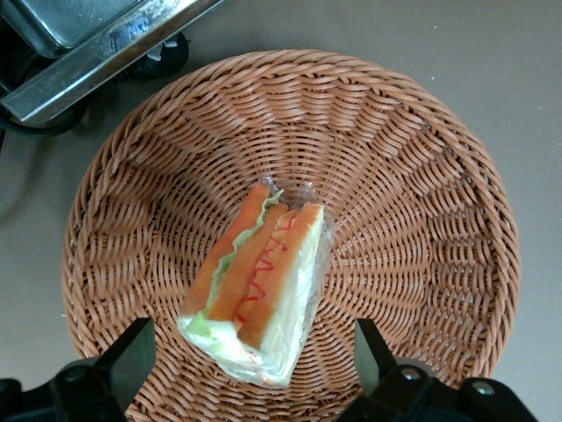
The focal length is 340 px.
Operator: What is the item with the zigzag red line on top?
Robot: A wrapped hot dog sandwich
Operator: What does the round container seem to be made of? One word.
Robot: Wicker
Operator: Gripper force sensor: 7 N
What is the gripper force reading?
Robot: 7 N
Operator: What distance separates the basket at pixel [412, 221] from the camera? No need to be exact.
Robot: 10in
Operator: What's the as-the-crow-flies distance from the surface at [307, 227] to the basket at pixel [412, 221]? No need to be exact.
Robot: 4in
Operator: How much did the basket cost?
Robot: I can't tell its price from the photo.
